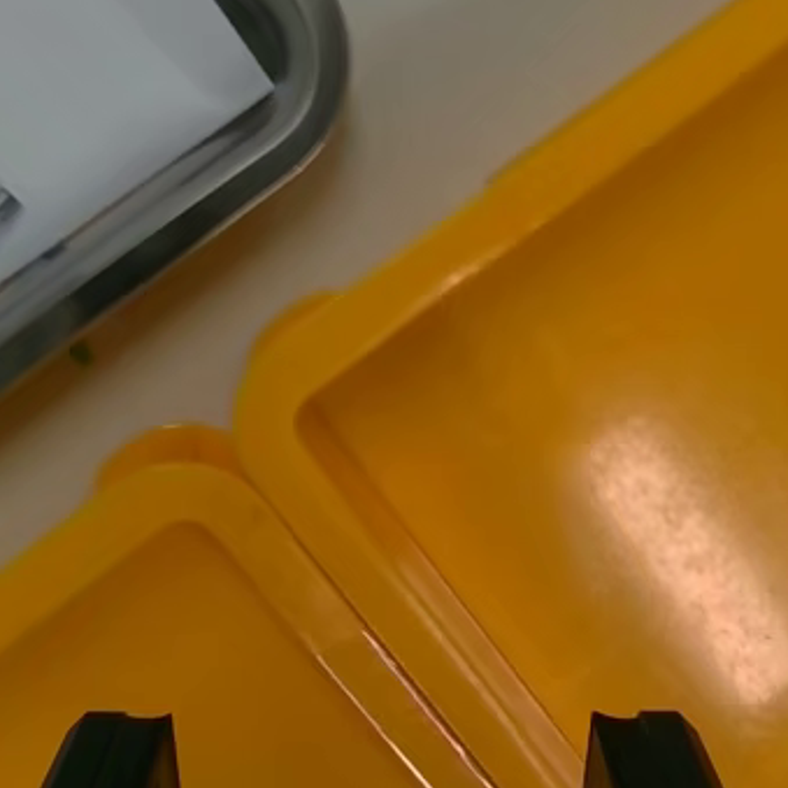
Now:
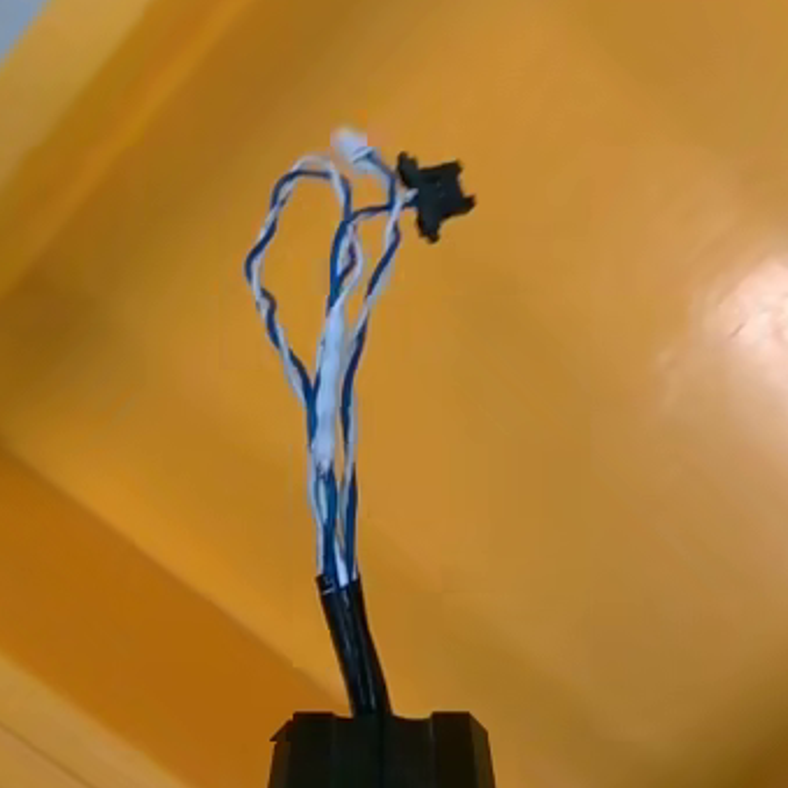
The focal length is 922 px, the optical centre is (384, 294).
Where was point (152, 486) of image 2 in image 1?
[452, 492]
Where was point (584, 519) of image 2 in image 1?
[778, 577]
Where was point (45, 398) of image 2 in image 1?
[387, 395]
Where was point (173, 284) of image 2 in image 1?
[523, 317]
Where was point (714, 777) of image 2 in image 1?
out of view
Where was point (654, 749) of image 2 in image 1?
out of view
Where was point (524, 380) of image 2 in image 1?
[764, 451]
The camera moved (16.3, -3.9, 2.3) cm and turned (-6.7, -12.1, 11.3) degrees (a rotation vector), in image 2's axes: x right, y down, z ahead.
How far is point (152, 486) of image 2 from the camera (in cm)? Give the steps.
Same point in image 1: (452, 492)
Lens distortion: small
Corrected for the turn = (452, 492) rotated by (6.7, 12.1, -11.3) degrees = (678, 351)
Parallax in x = 678 - 152 = 526 px
Pixels from centre = 678 - 384 = 294 px
Depth = (focal length * move right - pixels from centre * move ahead) / parallax = (922 * 16.3 - 294 * 2.3) / 526 = (15028.6 - 676.2) / 526 = 14352.4 / 526 = 27.3 cm
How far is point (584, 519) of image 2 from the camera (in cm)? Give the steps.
Same point in image 1: (778, 577)
Lens distortion: small
Corrected for the turn = (778, 577) rotated by (6.7, 12.1, -11.3) degrees = (1065, 381)
Parallax in x = 1065 - 584 = 481 px
Pixels from centre = 1065 - 384 = 681 px
Depth = (focal length * move right - pixels from centre * move ahead) / parallax = (922 * 16.3 - 681 * 2.3) / 481 = (15028.6 - 1566.3) / 481 = 13462.3 / 481 = 28.0 cm
